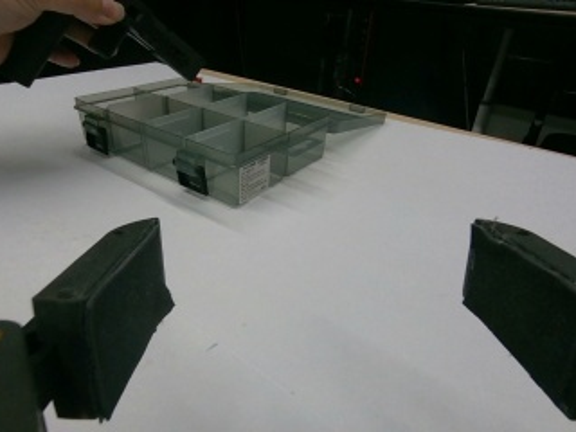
[INFO] box pixel: column 211, row 135
[INFO] the point at column 290, row 375 range from camera: 16.6 cm
[INFO] Euclidean distance the point at column 402, row 125 to the point at column 60, row 40: 35.0 cm
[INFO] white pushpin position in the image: not in frame
